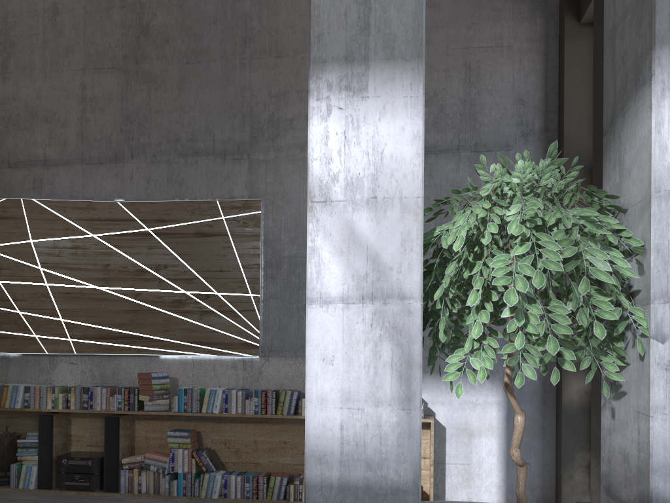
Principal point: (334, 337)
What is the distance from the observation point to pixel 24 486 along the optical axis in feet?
18.2

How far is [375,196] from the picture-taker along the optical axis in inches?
78.5

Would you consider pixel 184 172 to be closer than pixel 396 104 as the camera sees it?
No

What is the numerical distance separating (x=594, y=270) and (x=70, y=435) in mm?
5410

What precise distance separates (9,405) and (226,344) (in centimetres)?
219

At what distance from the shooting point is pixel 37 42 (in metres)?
5.87

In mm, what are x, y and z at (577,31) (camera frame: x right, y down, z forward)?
(2116, -2676, 5007)

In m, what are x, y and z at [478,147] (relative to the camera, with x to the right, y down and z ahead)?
(1.32, -1.75, 5.28)

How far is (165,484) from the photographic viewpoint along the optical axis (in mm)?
5347

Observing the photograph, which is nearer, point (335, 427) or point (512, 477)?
point (335, 427)

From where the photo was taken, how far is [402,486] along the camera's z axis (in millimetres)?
1975

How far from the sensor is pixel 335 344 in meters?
2.01

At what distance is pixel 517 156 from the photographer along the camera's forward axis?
6.83ft

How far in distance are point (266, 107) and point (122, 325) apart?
254 centimetres

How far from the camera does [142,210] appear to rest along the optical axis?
5.66m

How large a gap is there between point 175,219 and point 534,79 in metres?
3.61

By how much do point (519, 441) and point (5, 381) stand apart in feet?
18.1

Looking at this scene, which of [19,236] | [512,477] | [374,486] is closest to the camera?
[374,486]

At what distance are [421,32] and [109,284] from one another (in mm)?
4478

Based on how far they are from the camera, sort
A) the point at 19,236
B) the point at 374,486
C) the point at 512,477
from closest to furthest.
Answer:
the point at 374,486 < the point at 512,477 < the point at 19,236

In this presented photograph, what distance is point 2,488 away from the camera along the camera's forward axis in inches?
218

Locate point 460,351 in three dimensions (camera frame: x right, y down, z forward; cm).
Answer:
(44, 5, 202)
